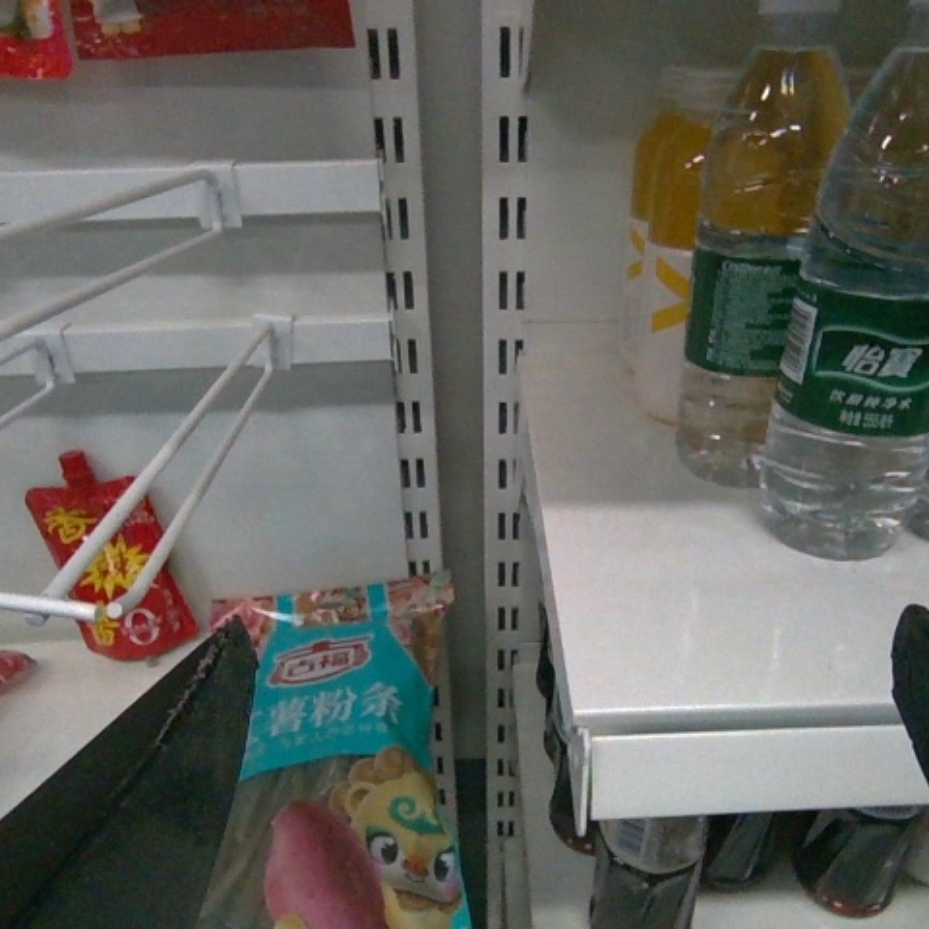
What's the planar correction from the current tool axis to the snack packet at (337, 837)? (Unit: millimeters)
102 mm left, then 329 mm down.
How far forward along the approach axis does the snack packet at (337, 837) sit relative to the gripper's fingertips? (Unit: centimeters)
~20 cm.
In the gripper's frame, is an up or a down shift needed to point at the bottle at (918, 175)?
Up.
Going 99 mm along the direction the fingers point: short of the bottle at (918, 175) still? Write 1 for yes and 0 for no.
1
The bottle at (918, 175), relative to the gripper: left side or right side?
Right.
